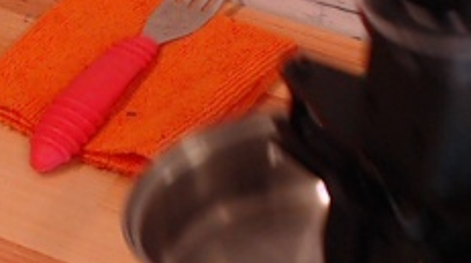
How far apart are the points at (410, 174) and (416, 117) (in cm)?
1.6
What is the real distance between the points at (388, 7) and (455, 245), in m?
0.068
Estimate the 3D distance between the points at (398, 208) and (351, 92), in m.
0.034
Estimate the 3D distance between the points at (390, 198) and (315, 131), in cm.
3.3
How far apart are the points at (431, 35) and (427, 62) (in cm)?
1.2
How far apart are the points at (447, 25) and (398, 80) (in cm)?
2.3
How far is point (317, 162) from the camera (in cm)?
34.7
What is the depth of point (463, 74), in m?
0.283
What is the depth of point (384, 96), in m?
0.301
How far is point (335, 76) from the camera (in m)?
0.338
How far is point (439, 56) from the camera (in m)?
0.274
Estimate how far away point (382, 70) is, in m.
0.298
